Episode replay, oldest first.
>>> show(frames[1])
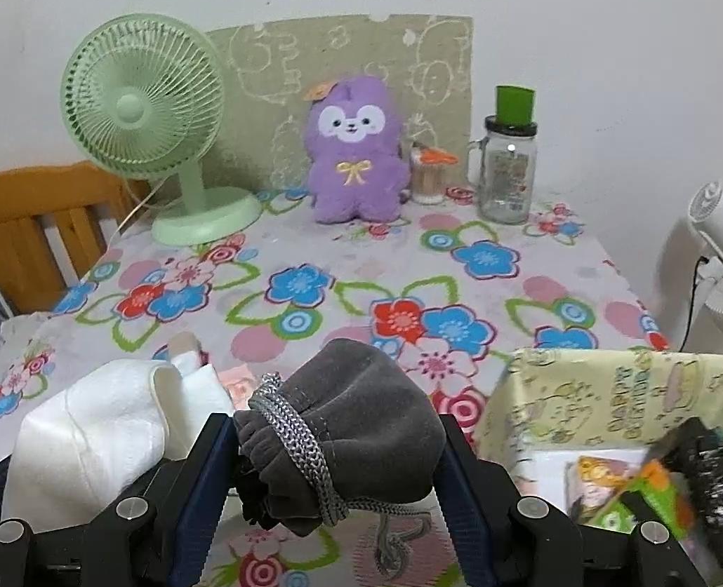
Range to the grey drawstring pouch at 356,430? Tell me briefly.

Around 10.6 cm.

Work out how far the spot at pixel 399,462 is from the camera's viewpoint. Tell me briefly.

It's roughly 9.9 cm from the lens.

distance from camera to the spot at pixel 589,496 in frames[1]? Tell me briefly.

Maybe 21.1 cm.

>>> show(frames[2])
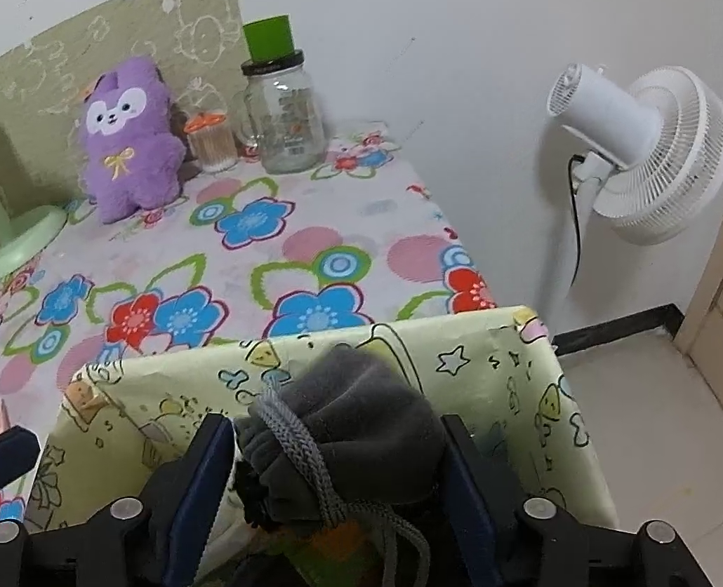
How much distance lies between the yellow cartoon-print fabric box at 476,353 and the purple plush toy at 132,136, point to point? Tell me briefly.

48.3 cm

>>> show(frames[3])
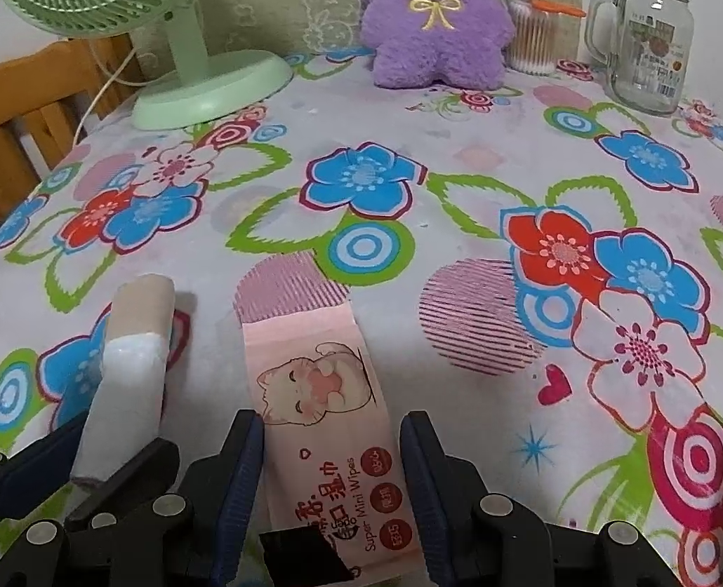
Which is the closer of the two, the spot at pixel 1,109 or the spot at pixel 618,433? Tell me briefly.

The spot at pixel 618,433 is in front.

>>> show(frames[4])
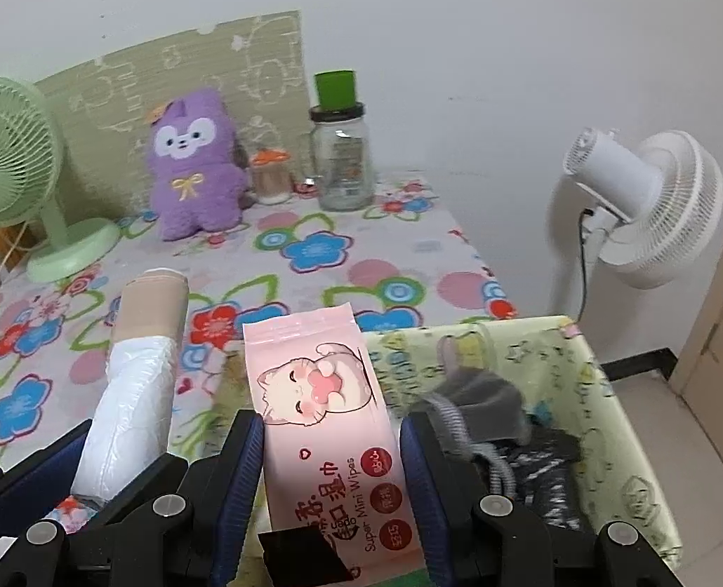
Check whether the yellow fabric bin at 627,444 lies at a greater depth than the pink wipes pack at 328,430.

Yep

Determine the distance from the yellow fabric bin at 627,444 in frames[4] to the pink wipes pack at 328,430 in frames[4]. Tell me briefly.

Around 13.8 cm.

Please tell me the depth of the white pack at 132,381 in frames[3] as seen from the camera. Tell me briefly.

Roughly 13.9 cm from the viewpoint.

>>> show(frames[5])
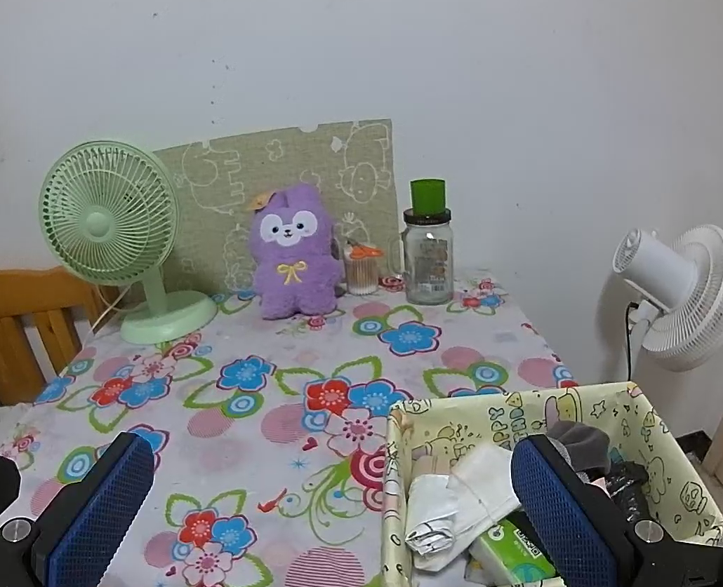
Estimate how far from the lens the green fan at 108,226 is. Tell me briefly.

Roughly 49.8 cm.

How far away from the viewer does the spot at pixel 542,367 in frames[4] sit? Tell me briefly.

24.0 cm, roughly.

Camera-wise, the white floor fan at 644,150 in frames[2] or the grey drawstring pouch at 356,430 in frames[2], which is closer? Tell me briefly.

The grey drawstring pouch, I think.

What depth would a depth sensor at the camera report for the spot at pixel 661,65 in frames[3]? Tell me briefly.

It's about 28.1 cm away.

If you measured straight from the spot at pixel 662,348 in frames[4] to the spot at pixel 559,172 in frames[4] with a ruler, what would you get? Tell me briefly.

Just about 81.6 cm.

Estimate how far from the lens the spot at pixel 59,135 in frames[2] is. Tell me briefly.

Roughly 51.6 cm from the viewpoint.

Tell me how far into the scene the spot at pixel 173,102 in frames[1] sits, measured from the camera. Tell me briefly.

I'd estimate 41.9 cm.

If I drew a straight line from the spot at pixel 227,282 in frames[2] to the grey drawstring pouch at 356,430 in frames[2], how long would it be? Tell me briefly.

I'd say 27.4 cm.

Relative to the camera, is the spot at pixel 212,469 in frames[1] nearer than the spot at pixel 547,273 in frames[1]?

Yep

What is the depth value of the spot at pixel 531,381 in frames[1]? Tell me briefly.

It's 23.1 cm away.

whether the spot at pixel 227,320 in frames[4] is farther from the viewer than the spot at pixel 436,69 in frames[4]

Nope

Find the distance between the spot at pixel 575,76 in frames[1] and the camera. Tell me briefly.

Maybe 57.0 cm.

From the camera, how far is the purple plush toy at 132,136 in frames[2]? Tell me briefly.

It's about 45.1 cm away.

